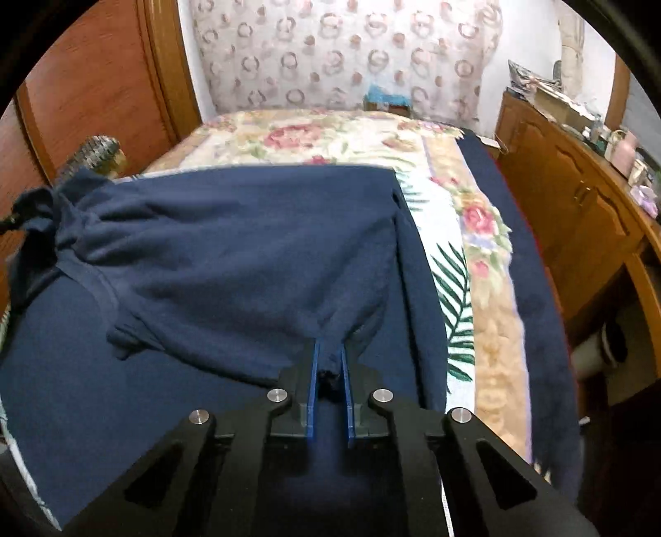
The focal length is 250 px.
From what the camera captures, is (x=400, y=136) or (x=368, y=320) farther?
(x=400, y=136)

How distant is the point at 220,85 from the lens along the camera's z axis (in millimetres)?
1480

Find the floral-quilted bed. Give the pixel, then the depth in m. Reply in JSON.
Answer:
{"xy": [330, 136], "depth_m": 0.891}

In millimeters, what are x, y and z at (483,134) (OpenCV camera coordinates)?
(1193, -1134, 1439)

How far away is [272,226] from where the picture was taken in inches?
6.96

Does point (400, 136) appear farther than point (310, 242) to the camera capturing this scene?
Yes

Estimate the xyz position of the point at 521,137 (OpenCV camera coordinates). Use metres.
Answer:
(1.224, -0.925, 1.068)

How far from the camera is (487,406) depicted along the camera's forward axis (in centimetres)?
33.9

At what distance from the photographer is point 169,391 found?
0.124 metres

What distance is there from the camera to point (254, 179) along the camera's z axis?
0.208 meters

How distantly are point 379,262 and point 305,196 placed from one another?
0.082 metres

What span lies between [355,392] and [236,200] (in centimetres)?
17.2

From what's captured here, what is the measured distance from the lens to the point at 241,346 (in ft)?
0.455

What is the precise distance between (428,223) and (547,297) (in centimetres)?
50.9

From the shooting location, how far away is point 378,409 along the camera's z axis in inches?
2.89

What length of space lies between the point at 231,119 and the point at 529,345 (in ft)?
4.985

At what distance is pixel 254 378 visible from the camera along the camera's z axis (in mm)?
128
